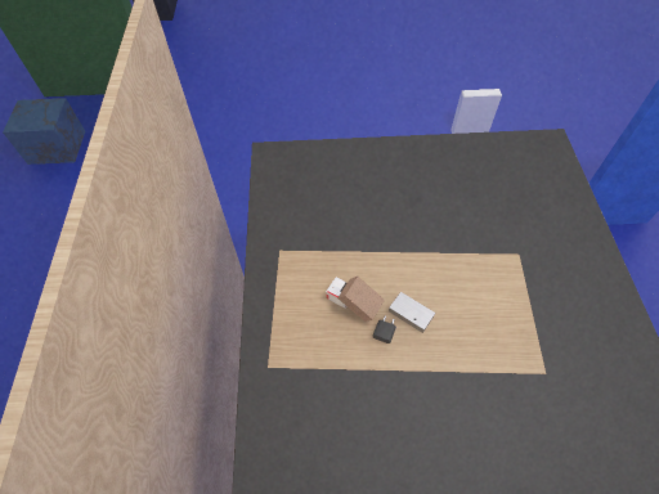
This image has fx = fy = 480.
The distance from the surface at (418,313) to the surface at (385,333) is 9 centimeters.
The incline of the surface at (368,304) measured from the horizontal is 32 degrees.
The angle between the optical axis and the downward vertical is 33 degrees.
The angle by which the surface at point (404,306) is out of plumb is 89 degrees.
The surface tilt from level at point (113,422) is 90 degrees.
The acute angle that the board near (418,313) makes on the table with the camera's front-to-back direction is 52 degrees.
